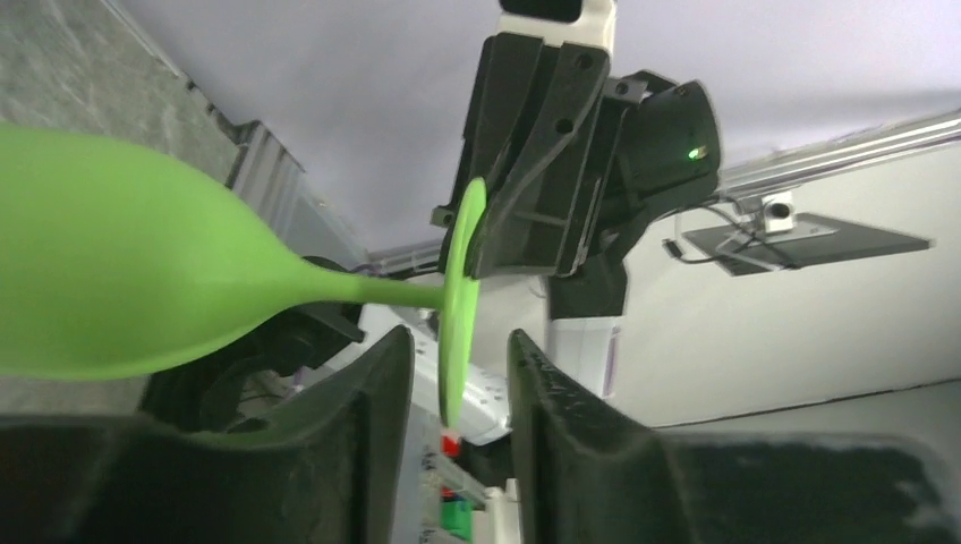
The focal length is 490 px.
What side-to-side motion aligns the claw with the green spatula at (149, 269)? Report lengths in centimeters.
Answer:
Left 8.5 cm.
